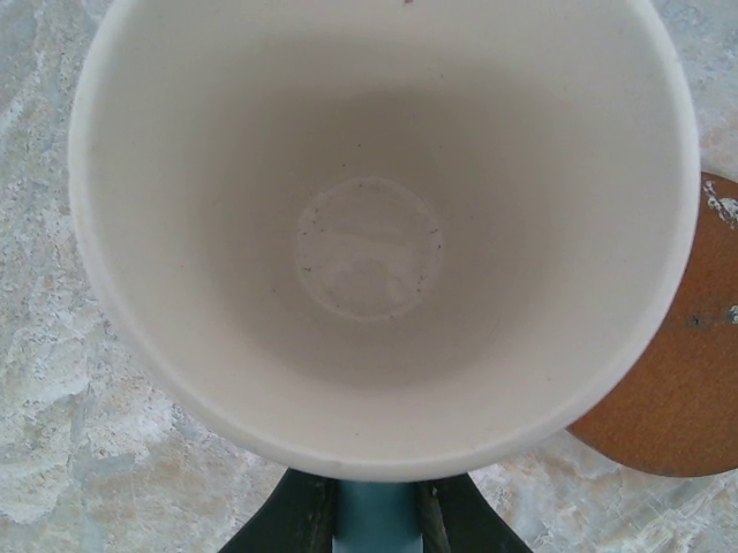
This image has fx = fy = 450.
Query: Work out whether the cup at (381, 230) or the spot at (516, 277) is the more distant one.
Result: the cup at (381, 230)
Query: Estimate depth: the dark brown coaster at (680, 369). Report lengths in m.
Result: 0.157 meters
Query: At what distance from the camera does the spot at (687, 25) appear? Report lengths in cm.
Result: 18.0 centimeters
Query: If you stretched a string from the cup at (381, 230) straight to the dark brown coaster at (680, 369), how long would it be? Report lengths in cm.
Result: 11.6 centimeters
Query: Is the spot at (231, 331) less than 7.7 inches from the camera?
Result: yep
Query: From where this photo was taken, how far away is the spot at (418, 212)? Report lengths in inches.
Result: 6.2 inches
